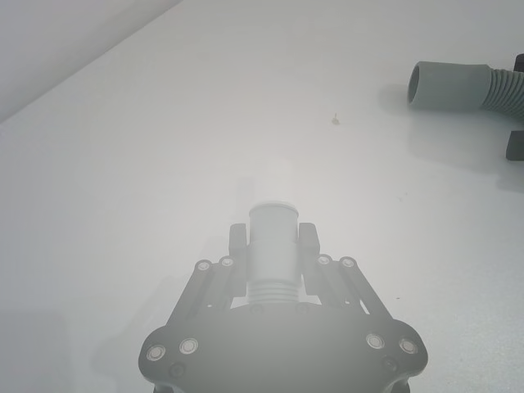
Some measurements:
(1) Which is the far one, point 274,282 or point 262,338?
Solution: Point 274,282.
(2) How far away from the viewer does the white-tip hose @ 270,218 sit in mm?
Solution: Approximately 159 mm.
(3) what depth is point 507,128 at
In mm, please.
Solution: Approximately 211 mm.
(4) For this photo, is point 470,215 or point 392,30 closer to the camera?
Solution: Point 470,215.
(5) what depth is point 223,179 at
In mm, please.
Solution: Approximately 203 mm.
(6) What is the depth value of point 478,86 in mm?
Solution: Approximately 198 mm.
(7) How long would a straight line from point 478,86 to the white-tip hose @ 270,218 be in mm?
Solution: Approximately 158 mm.
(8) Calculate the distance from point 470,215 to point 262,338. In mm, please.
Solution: Approximately 153 mm.
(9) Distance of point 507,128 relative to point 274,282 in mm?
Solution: Approximately 190 mm.
